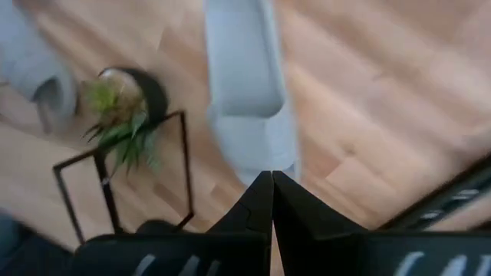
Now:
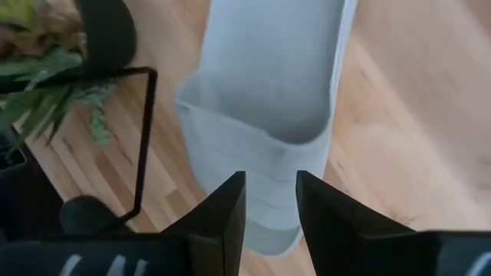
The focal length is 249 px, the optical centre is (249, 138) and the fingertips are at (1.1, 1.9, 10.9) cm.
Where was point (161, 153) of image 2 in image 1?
[200, 163]
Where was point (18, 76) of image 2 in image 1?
[118, 134]
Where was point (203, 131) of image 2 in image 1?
[229, 128]
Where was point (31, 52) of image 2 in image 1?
[125, 118]
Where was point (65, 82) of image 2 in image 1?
[142, 130]
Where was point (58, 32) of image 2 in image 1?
[133, 104]
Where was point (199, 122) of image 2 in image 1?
[226, 124]
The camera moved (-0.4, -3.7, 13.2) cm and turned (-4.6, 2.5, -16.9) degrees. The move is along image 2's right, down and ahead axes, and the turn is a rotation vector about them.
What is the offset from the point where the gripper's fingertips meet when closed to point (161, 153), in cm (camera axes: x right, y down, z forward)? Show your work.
In image 1: (200, 163)
Lens distortion: small
With the camera's turn undone = (200, 163) rotated by (4.6, -2.5, 16.9) degrees = (187, 126)
Shift in y = 126 − 153 = -27 px
Pixels from centre = 126 − 138 = -12 px
Depth = (focal length × move down − pixels from centre × move ahead) ÷ shift = (249 × (-3.7) − (-12) × 13.2) ÷ (-27) = (-921.3 − (-158.4)) ÷ (-27) = -762.9 ÷ (-27) = 28.3 cm
Right of the camera = (x − centre x) × depth ÷ focal length = (161 − 249) × 28.3 ÷ 249 = -10.0 cm
Down from the camera = (y − centre y) × depth ÷ focal length = (153 − 138) × 28.3 ÷ 249 = 1.7 cm
From the fingertips = (right, down, depth) − fingertips = (-10.0, 1.7, 28.3) − (1.1, 1.9, 10.9) = (-11.1, -0.2, 17.4) cm
Between the fingers? no
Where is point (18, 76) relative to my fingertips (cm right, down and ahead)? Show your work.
In image 1: (118, 134)
Lens distortion: small
With the camera's turn undone = (118, 134) rotated by (4.6, -2.5, 16.9) degrees = (113, 73)
Shift in x = 113 − 18 = 95 px
Pixels from centre = 113 − 249 = -136 px
Depth = (focal length × move right − pixels from centre × move ahead) ÷ shift = (249 × (-0.4) − (-136) × 13.2) ÷ 95 = (-99.6 − (-1795.2)) ÷ 95 = 1695.6 ÷ 95 = 17.8 cm
Right of the camera ≈ -16.8 cm
Down from the camera ≈ -4.5 cm
From the fingertips = (right, down, depth) − fingertips = (-16.8, -4.5, 17.8) − (1.1, 1.9, 10.9) = (-17.9, -6.4, 6.9) cm
Between the fingers? no
